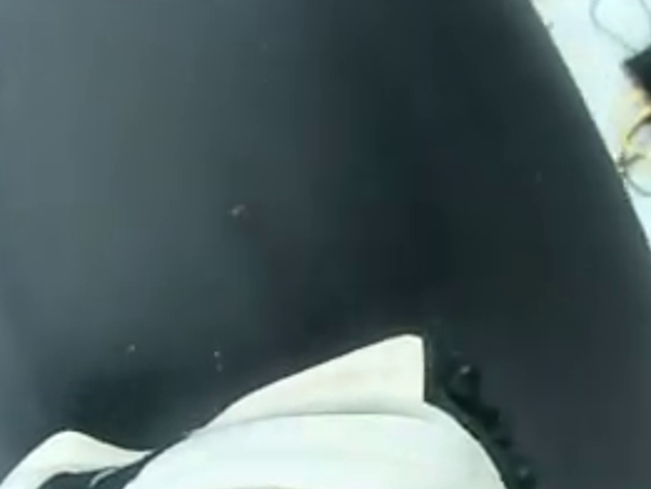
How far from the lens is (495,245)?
22.0 cm

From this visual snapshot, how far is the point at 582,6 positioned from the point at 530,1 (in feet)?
2.46

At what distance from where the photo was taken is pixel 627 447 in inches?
8.26

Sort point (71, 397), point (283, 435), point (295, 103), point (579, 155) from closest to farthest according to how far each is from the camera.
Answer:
point (283, 435) < point (579, 155) < point (295, 103) < point (71, 397)

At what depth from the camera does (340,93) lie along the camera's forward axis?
231 mm

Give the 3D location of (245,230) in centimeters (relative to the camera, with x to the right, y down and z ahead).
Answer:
(-3.7, -0.7, 24.1)

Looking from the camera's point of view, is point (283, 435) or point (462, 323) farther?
point (462, 323)

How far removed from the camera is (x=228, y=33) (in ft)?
0.79

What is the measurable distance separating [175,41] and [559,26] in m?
0.79

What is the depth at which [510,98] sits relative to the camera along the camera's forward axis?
0.22 metres

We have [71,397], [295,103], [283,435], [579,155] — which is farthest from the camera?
[71,397]

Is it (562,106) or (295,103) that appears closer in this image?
(562,106)

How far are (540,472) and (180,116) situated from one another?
246 mm

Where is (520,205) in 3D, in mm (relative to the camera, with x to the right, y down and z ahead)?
(82, -18, 217)

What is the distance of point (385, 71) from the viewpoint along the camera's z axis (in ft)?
0.74

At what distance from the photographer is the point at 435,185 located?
0.22m

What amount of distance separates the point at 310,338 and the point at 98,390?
0.13 metres

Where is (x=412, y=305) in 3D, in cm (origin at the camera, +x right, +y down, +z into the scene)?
(3.8, 2.7, 22.8)

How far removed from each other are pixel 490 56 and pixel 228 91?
11.8cm

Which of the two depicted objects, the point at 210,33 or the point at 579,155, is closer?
the point at 579,155

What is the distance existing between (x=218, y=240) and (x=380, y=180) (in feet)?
0.26

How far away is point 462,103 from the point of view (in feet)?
0.72

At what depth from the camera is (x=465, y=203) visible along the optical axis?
0.22m
